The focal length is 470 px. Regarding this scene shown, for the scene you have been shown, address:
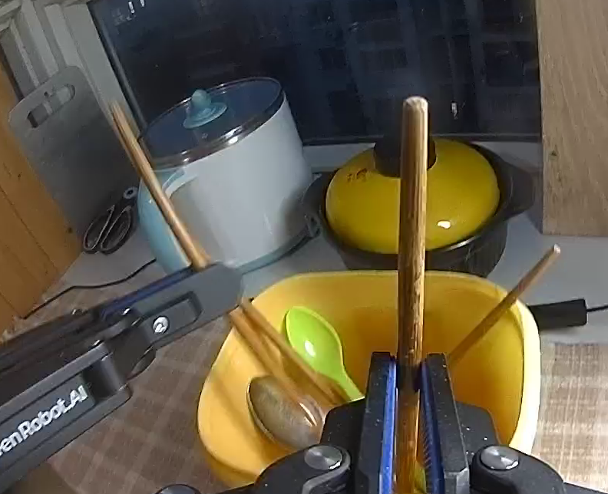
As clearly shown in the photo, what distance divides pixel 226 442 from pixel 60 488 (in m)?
0.28

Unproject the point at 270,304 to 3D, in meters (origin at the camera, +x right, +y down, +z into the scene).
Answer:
(-0.018, 0.029, 0.244)

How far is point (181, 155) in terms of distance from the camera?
1.344ft

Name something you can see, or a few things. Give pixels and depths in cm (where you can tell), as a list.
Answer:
- metal spoon (279, 411): 22.5 cm
- upright wooden stick (411, 245)
- green spoon (315, 340): 25.4 cm
- yellow tub (504, 321): 19.5 cm

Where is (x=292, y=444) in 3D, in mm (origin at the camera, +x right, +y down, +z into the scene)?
(-9, 98, 221)

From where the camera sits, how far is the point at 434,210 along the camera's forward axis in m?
0.34

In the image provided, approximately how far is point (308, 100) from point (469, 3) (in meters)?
0.23

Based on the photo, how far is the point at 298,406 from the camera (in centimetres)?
23.1

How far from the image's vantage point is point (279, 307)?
24.5cm

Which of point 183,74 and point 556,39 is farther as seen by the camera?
point 183,74

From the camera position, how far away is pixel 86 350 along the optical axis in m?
0.12

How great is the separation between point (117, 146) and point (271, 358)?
0.59m

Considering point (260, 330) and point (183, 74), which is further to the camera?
point (183, 74)

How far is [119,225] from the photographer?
663 millimetres

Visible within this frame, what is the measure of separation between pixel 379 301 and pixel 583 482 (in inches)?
7.02

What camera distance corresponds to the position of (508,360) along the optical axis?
0.19 m

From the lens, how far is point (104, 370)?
0.389 feet
